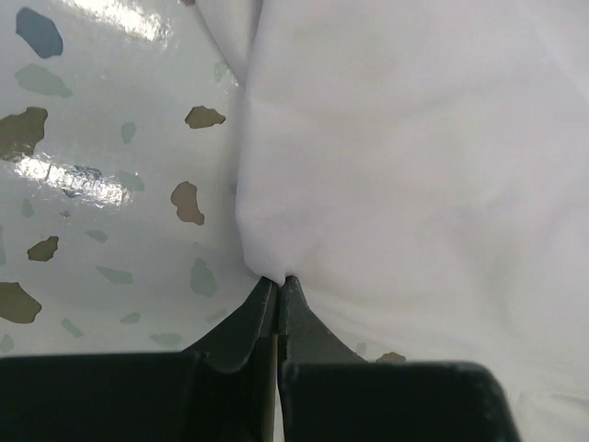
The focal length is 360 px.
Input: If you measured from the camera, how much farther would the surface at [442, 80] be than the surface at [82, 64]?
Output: 30 mm.
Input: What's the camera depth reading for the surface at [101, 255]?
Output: 147 mm.
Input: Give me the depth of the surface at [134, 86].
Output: 133 mm.
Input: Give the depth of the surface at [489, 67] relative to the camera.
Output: 161 mm.
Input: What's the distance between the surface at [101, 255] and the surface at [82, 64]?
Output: 73 mm.
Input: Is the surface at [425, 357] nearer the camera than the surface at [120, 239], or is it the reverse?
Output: The surface at [120, 239].
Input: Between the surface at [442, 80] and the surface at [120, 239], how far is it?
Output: 154 mm.
